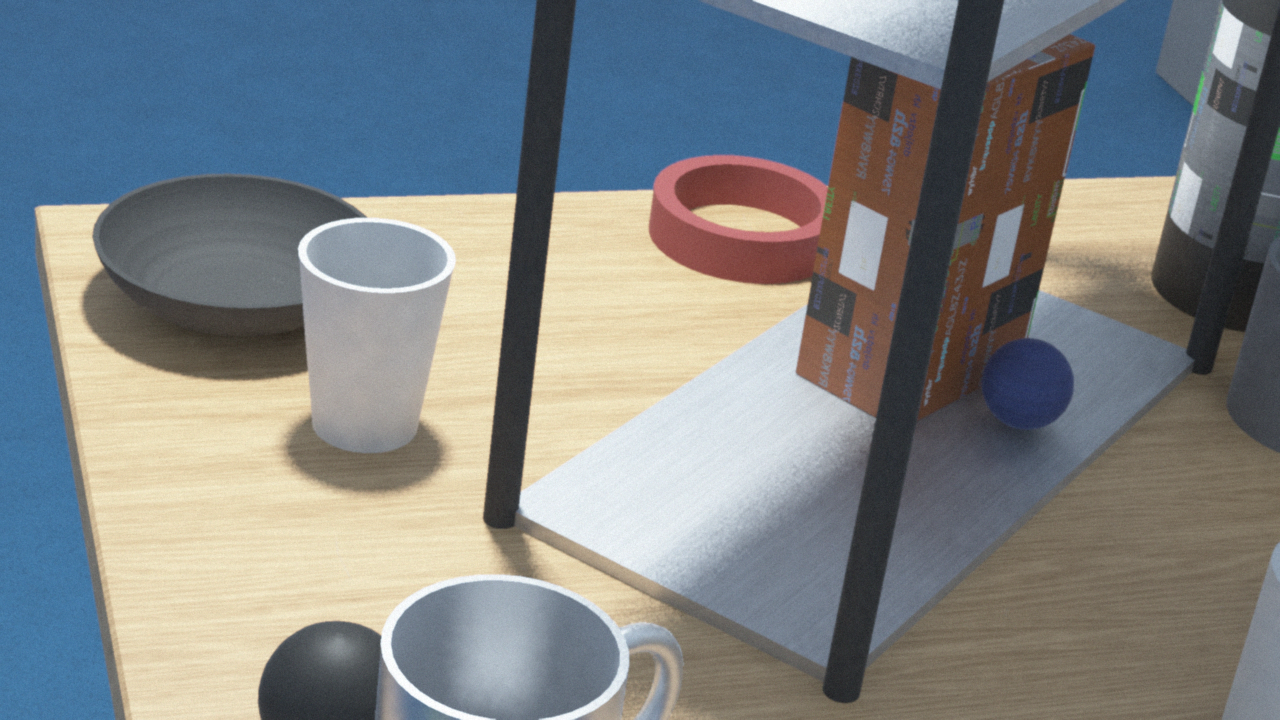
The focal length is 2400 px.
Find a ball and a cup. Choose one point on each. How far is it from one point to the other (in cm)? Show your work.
Ball: at (1027, 383), depth: about 106.6 cm
Cup: at (371, 328), depth: about 98.4 cm
Difference across the image: about 28.3 cm
Depth difference = 106.6 - 98.4 = 8.2 cm
Distance = sqrt(difference across the image^2 + depth difference^2) = sqrt(28.3^2 + 8.2^2) = 29.5 cm
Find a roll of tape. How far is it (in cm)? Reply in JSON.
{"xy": [732, 244], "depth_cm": 118.9}
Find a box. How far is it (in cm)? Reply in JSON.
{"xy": [986, 232], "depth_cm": 105.8}
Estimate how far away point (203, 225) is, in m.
1.152
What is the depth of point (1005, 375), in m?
1.071
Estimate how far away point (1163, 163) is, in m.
2.888
